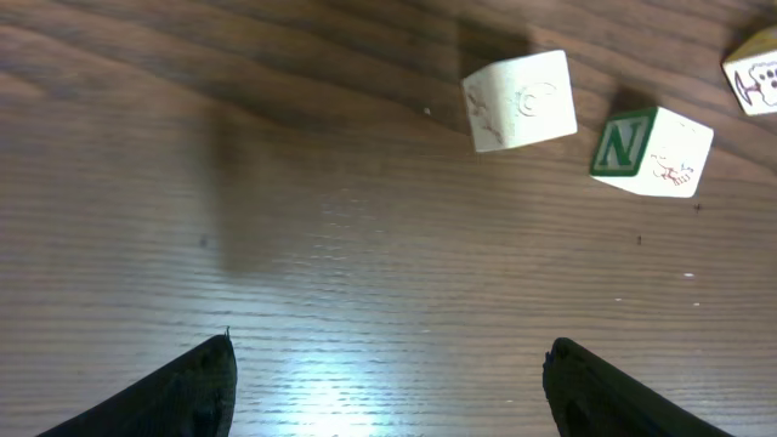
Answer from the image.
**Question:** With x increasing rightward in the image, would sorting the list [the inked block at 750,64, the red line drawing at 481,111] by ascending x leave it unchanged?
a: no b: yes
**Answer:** a

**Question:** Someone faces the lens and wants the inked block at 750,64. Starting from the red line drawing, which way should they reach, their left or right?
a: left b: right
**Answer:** a

